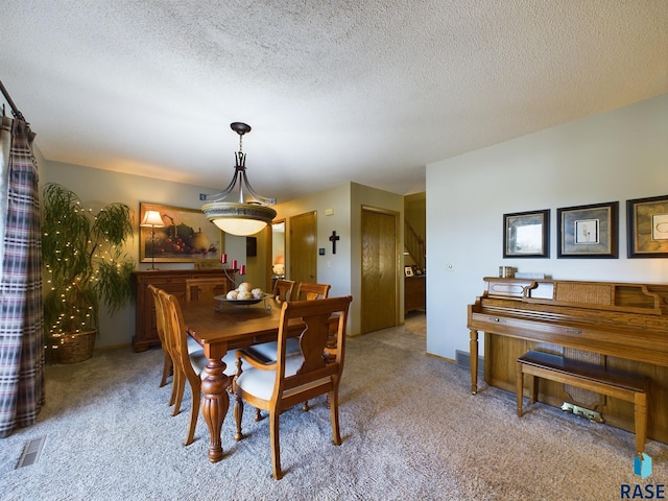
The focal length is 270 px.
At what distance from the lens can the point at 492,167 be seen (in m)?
2.91

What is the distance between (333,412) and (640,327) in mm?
2094

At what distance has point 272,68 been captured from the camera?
1710 millimetres

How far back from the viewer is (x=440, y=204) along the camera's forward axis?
10.9 ft

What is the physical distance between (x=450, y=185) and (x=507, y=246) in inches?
37.9

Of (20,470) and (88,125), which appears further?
(88,125)

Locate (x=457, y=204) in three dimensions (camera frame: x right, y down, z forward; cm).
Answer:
(143, -54, 317)

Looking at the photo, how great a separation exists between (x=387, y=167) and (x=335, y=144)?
982mm

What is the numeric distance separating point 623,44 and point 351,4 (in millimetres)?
1539

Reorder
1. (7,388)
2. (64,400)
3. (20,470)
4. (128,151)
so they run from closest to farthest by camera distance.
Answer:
(20,470) < (7,388) < (64,400) < (128,151)

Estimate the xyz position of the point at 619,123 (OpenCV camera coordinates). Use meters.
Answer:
(2.27, -1.01, 2.18)

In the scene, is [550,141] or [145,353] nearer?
[550,141]

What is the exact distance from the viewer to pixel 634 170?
2.12 m

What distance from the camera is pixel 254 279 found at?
643 centimetres

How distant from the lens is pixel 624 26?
140 centimetres

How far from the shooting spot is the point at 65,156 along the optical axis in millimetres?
3172

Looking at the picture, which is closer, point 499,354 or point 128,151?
point 499,354

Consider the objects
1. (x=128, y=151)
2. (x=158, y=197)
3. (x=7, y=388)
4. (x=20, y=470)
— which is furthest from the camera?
(x=158, y=197)

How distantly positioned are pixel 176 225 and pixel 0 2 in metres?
3.08

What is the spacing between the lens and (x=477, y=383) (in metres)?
2.64

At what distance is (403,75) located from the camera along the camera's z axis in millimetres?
1772

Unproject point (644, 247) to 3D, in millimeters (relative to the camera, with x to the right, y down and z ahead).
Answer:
(2310, -19, 2033)

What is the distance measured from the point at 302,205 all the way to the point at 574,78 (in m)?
4.05
